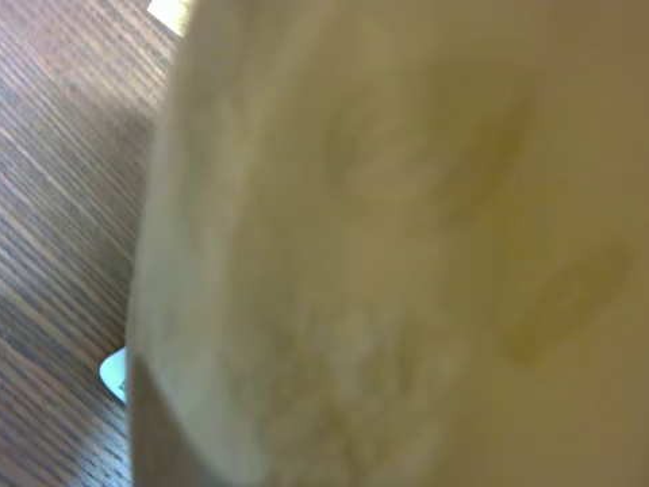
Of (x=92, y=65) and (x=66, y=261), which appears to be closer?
(x=66, y=261)

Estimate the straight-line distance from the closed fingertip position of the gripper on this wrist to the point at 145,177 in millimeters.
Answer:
170

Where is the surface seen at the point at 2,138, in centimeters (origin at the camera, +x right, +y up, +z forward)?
(-12.9, 4.2, 18.5)

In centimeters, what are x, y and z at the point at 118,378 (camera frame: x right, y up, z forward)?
(-8.0, -5.2, 17.6)

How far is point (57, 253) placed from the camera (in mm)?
185

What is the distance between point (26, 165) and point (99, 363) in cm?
8.6

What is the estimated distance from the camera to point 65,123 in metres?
0.203

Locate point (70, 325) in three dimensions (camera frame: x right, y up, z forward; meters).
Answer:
(-0.099, -0.032, 0.180)

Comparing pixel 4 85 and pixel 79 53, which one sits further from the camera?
pixel 79 53

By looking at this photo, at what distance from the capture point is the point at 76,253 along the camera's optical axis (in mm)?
189

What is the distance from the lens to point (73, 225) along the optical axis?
192 mm

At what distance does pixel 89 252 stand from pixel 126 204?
0.029 m

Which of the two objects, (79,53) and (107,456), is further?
(79,53)

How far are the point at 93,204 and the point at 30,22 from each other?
0.292ft

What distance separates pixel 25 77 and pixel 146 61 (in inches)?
2.39

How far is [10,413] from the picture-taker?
0.160m

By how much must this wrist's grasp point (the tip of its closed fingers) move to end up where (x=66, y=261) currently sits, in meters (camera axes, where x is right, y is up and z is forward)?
(-0.112, 0.027, 0.091)

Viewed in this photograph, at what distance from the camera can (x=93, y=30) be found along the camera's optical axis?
0.226m

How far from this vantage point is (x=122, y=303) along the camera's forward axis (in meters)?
0.194

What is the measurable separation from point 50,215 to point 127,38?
0.109 metres

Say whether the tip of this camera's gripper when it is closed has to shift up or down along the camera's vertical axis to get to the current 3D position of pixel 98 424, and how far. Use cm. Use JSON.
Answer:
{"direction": "down", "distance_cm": 3.5}

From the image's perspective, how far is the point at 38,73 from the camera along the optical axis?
0.202 m

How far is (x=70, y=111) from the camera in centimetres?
20.7
